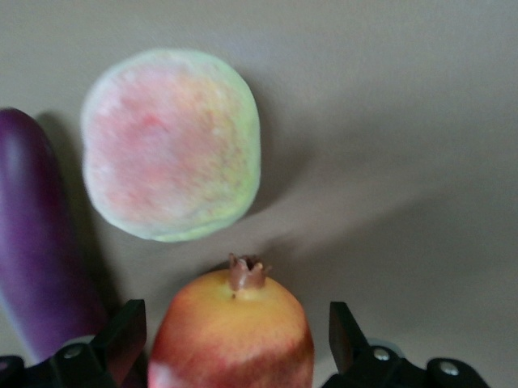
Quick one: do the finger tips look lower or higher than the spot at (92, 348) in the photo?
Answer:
higher
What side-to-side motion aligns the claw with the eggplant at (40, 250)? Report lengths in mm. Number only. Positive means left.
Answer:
98
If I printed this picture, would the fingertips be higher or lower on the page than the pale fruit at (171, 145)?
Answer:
lower
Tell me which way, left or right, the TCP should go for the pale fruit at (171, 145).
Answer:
left
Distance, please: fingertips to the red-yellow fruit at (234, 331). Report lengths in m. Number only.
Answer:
0.043
